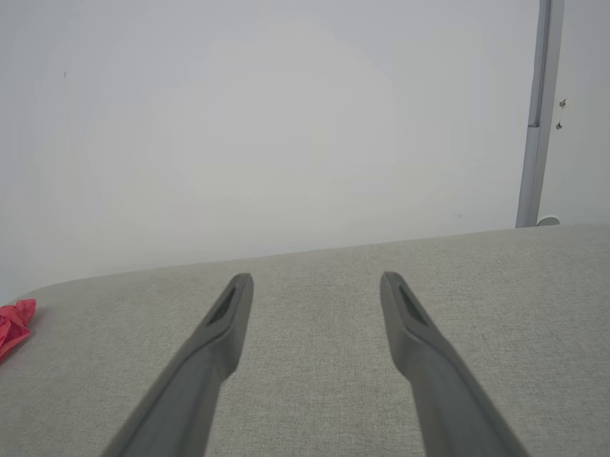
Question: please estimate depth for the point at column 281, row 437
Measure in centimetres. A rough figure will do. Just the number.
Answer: 23

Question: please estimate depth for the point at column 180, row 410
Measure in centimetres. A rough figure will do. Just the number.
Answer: 6

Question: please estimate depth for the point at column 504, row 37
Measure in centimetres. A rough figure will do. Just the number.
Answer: 46

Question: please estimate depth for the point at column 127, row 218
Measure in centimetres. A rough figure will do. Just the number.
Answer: 66

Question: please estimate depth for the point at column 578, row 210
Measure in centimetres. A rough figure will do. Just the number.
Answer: 61

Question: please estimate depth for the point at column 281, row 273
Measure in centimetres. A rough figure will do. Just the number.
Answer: 43

